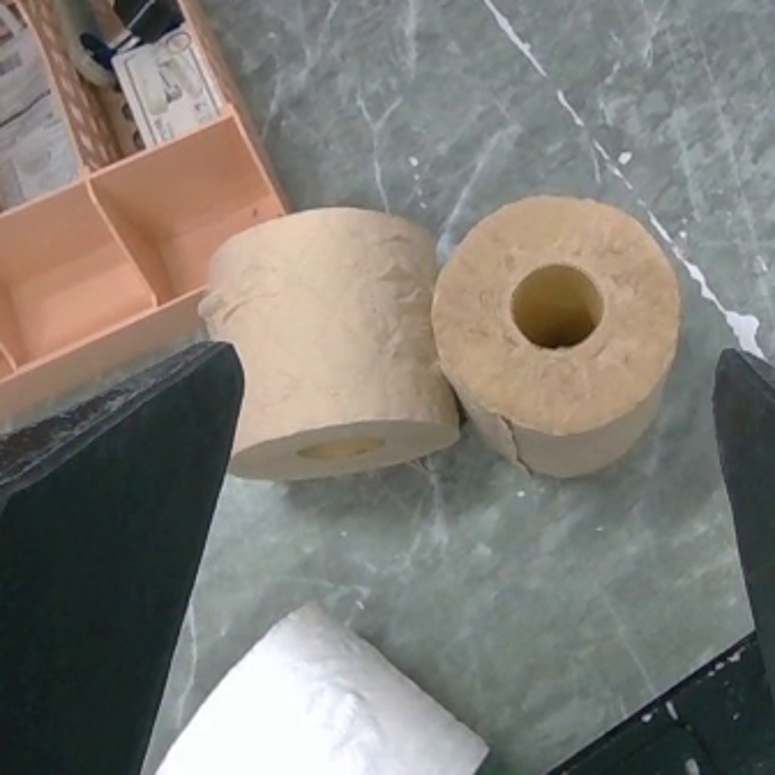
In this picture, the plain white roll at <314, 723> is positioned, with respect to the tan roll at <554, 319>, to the left.
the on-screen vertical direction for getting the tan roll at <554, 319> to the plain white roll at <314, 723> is down
